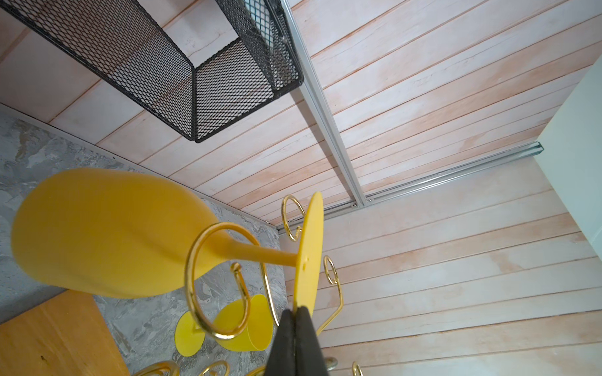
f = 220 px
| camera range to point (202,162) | 50.8 cm. |
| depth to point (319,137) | 53.8 cm. |
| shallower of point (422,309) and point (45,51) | Point (45,51). |
